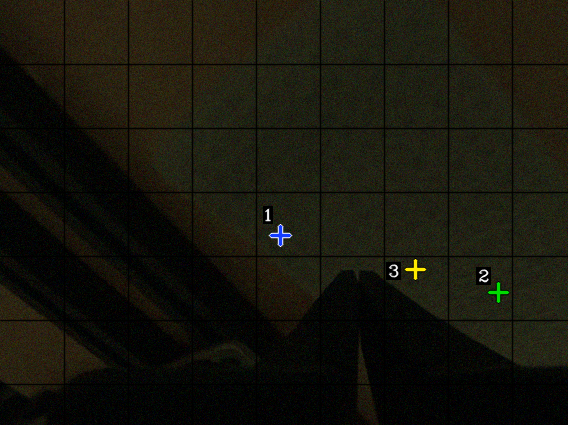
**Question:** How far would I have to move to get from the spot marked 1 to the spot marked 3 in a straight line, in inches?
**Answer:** 2.3 inches

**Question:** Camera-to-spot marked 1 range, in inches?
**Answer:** 6.3 inches

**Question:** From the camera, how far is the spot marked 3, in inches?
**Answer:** 6.1 inches

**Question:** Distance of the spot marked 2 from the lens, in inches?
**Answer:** 6.1 inches

